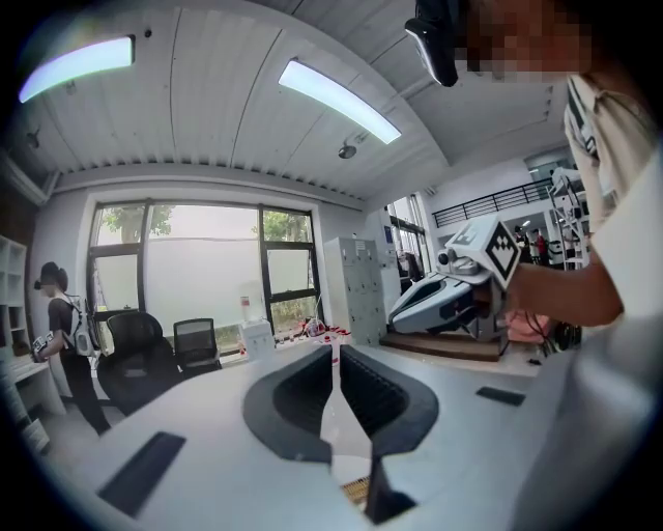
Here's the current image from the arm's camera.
Camera distance of the spot at (329, 284)? In metres, please. Tell me briefly.
Around 2.52 m.
The spot at (310, 167) — depth? In metres, please. Tell me briefly.
2.09 m.
depth of the spot at (332, 299)
In metres, please. Answer in a sentence.
The spot at (332, 299) sits about 2.50 m away.
